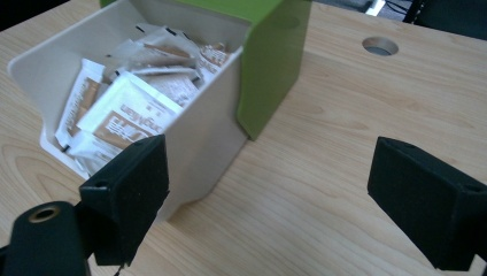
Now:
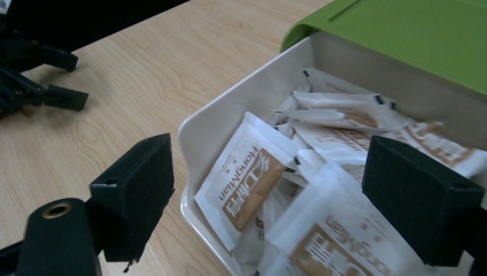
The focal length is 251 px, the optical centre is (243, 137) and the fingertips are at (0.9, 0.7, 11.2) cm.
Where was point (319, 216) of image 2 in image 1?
[116, 106]
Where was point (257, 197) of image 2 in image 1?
[83, 110]
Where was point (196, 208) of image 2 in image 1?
[56, 141]
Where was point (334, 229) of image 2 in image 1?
[128, 113]
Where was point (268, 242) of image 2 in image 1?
[79, 129]
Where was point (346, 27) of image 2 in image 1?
out of view
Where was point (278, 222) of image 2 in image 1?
[87, 115]
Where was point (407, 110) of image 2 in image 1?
[205, 40]
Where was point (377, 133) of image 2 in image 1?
[189, 61]
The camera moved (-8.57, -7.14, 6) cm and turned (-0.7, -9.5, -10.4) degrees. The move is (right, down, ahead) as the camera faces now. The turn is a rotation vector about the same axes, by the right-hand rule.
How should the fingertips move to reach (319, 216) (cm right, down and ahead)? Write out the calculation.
Match in image 1: (116, 106)
Lens distortion: small
Without the rotation = (116, 106) rotated by (0.7, 9.5, 10.4) degrees = (172, 88)
Parallax in x = 172 − 319 = -147 px
Pixels from centre = 172 − 243 = -71 px
Depth = (focal length × move right − pixels from centre × move ahead) / parallax = (251 × (-8.57) − (-71) × 6) / (-147) = (-2151.07 − (-426)) / (-147) = -1725.07 / (-147) = 11.7 cm
Right of the camera = (x − centre x) × depth / focal length = (319 − 243) × 11.7 / 251 = 3.5 cm
Down from the camera = (y − centre y) × depth / focal length = (216 − 137) × 11.7 / 251 = 3.7 cm
Offset = (right, down, depth) − fingertips = (3.5, 3.7, 11.7) − (0.9, 0.7, 11.2) = (2.6, 3.0, 0.5) cm
Between the fingers? no
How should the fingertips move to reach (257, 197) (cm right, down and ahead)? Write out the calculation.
Match in image 1: (83, 110)
Lens distortion: small
Without the rotation = (83, 110) rotated by (0.7, 9.5, 10.4) degrees = (143, 87)
Parallax in x = 143 − 257 = -114 px
Pixels from centre = 143 − 243 = -100 px
Depth = (focal length × move right − pixels from centre × move ahead) / parallax = (251 × (-8.57) − (-100) × 6) / (-114) = (-2151.07 − (-600)) / (-114) = -1551.07 / (-114) = 13.6 cm
Right of the camera = (x − centre x) × depth / focal length = (257 − 243) × 13.6 / 251 = 0.8 cm
Down from the camera = (y − centre y) × depth / focal length = (197 − 137) × 13.6 / 251 = 3.3 cm
Offset = (right, down, depth) − fingertips = (0.8, 3.3, 13.6) − (0.9, 0.7, 11.2) = (-0.1, 2.6, 2.4) cm
Between the fingers? no
